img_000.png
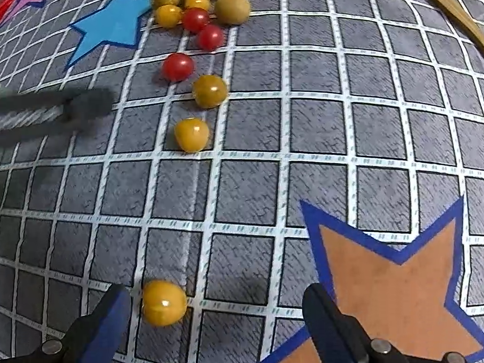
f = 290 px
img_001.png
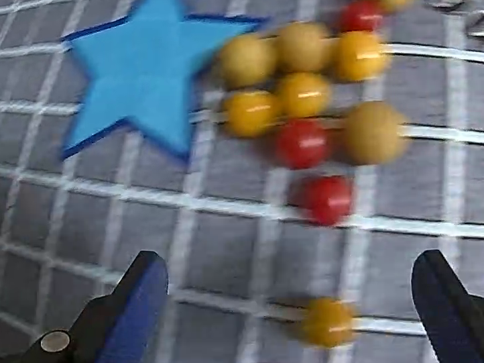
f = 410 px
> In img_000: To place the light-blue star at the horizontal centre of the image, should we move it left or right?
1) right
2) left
1
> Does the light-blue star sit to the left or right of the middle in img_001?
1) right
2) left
2
